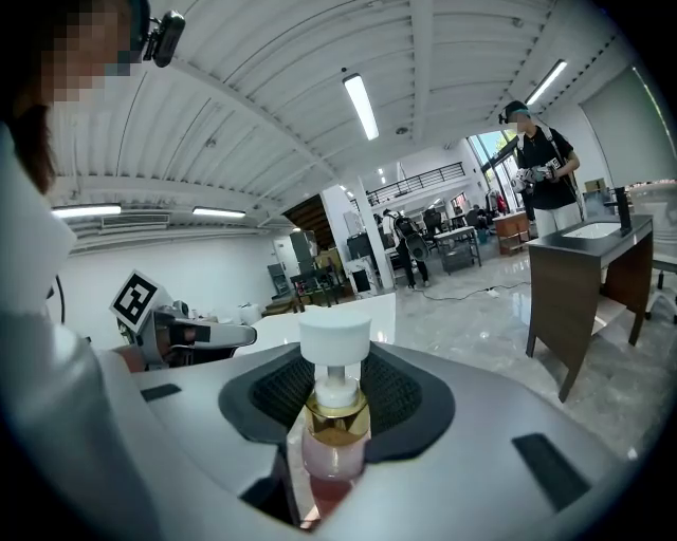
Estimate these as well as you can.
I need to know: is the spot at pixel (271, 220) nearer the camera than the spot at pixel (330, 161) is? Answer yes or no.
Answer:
No.
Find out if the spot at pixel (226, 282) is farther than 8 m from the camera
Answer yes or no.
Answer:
No.
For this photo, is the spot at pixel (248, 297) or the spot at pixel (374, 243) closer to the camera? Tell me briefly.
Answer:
The spot at pixel (374, 243) is closer to the camera.
